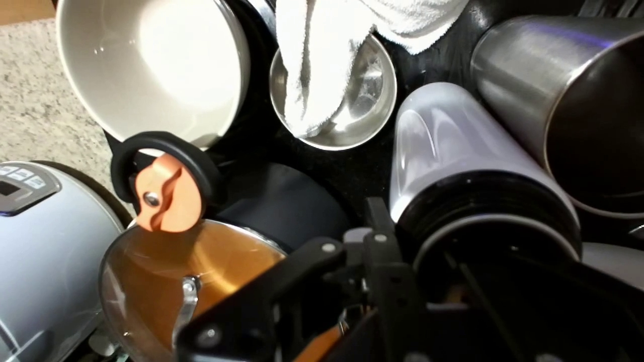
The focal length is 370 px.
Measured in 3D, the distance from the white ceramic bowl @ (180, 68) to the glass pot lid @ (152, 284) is 9 inches.
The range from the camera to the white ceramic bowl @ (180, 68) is 14 inches.
